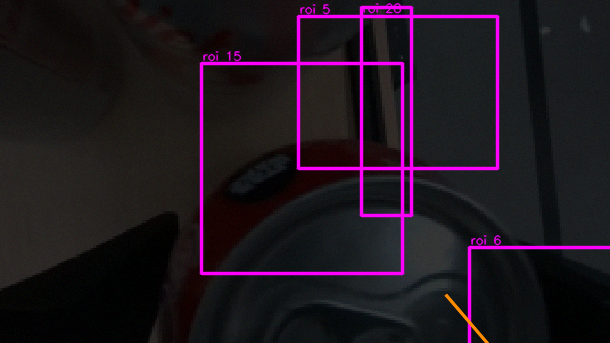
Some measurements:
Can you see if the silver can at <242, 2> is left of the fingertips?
Yes
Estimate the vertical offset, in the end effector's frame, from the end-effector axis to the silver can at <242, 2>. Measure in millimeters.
up: 59
